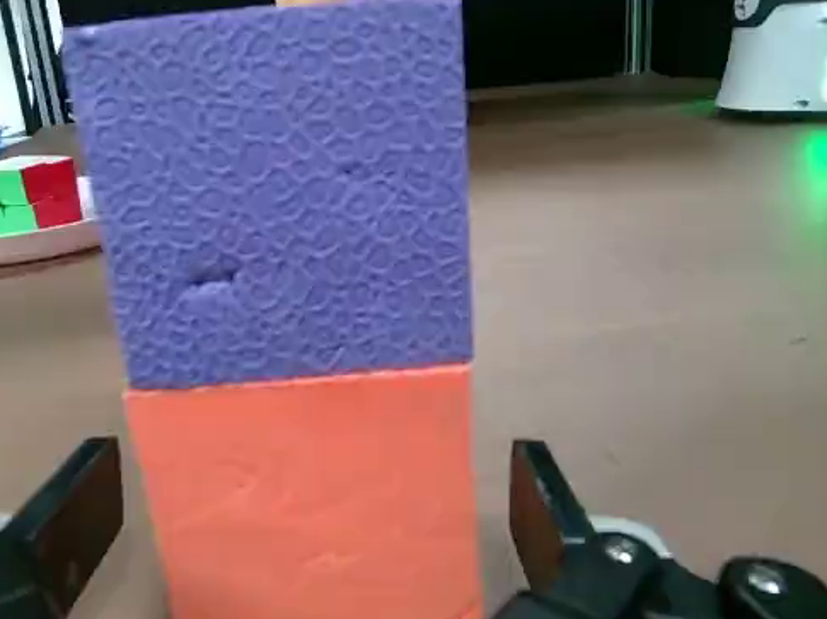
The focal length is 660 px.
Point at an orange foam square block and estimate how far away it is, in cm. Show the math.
Pixel: (312, 498)
Edge pixels: (152, 514), (472, 499)
Span in pixels = √((472 - 152)² + (514 - 499)²) = 320 px
Physical span ≈ 5.7 cm
Distance = focal length × physical span / span in pixels = 660 × 5.7 / 320 = 11.8 cm
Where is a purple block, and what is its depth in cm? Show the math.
Pixel: (278, 149)
Edge pixels: (260, 7), (292, 377)
Span in pixels = √((292 - 260)² + (377 - 7)²) = 371 px
Physical span ≈ 5.9 cm
Distance = focal length × physical span / span in pixels = 660 × 5.9 / 371 = 10.5 cm
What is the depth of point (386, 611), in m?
0.122
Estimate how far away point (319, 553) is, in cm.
11.9
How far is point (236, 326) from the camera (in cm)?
10.8
